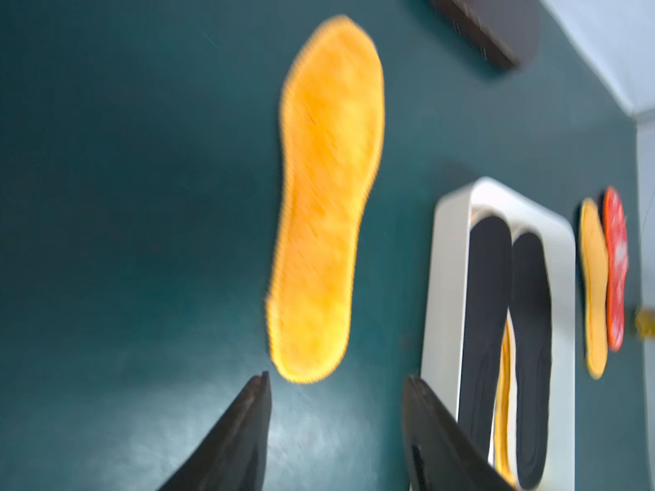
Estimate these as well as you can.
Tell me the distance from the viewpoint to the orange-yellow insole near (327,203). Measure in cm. 18.2
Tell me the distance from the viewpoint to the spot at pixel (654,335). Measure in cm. 44.0
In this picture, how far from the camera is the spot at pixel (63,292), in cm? 12.6
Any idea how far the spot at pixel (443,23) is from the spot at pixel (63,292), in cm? 34.0
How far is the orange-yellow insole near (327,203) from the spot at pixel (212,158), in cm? 7.2
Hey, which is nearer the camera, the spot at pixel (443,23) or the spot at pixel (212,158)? spot at pixel (212,158)
